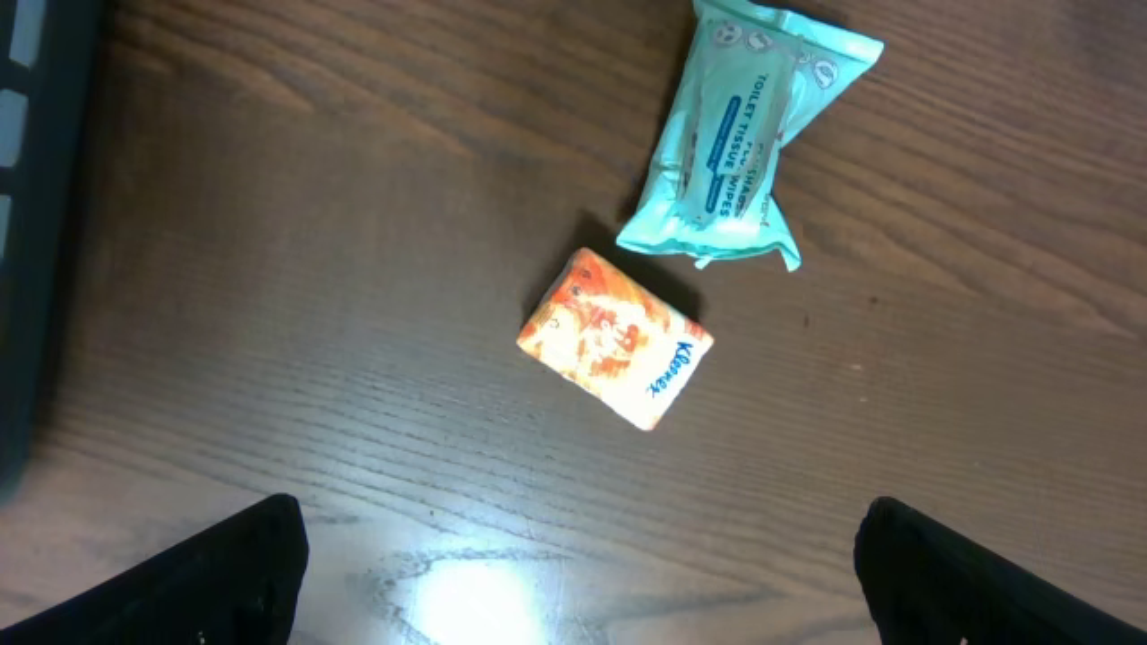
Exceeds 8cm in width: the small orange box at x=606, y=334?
No
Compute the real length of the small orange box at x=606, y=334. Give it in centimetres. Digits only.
7.3
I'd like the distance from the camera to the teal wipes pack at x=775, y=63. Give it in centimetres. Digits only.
24.2
